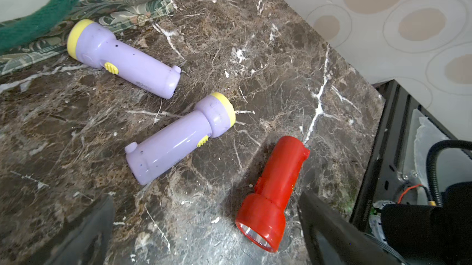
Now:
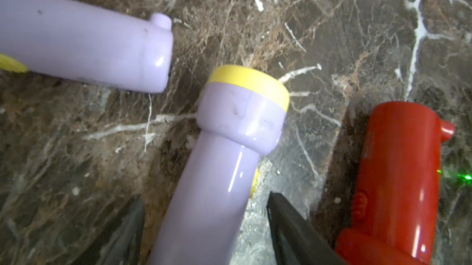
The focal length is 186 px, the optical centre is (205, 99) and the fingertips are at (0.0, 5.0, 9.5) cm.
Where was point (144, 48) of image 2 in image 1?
[167, 77]
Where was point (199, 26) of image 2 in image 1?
[194, 76]
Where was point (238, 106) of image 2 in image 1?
[212, 103]
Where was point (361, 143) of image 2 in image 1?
[269, 158]
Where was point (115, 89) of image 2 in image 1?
[146, 93]
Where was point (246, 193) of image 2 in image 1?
[197, 142]
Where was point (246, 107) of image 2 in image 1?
[216, 105]
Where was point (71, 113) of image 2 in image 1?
[123, 98]
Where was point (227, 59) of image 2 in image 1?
[204, 95]
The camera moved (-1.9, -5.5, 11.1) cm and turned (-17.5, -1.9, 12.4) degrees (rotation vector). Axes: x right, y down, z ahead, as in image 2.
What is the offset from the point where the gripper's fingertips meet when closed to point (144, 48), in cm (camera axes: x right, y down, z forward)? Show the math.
In image 1: (167, 77)
Lens distortion: small
Corrected for the turn = (167, 77) rotated by (17.5, 1.9, -12.4) degrees = (160, 25)
Parallax in y = 25 - 48 = -23 px
Pixels from centre = 25 - 99 = -74 px
Depth = (focal length * move down - pixels from centre * move ahead) / parallax = (186 * (-5.5) - (-74) * 11.1) / (-23) = (-1023 - (-821.4)) / (-23) = -201.6 / (-23) = 8.8 cm
Right of the camera ~ -3.0 cm
Down from the camera ~ -2.2 cm
Offset = (right, down, depth) - fingertips = (-3.0, -2.2, 8.8) - (0.0, 5.0, 9.5) = (-3.0, -7.2, -0.7) cm
Between the fingers? no
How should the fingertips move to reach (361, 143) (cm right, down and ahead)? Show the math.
In image 1: (269, 158)
Lens distortion: small
Corrected for the turn = (269, 158) rotated by (17.5, 1.9, -12.4) degrees = (278, 85)
Parallax in x = 278 - 361 = -83 px
Pixels from centre = 278 - 205 = 73 px
Depth = (focal length * move right - pixels from centre * move ahead) / parallax = (186 * (-1.9) - 73 * 11.1) / (-83) = (-353.4 - 810.3) / (-83) = -1163.7 / (-83) = 14.0 cm
Right of the camera ~ 11.7 cm
Down from the camera ~ 3.1 cm
Offset = (right, down, depth) - fingertips = (11.7, 3.1, 14.0) - (0.0, 5.0, 9.5) = (11.7, -1.9, 4.5) cm
Between the fingers? no
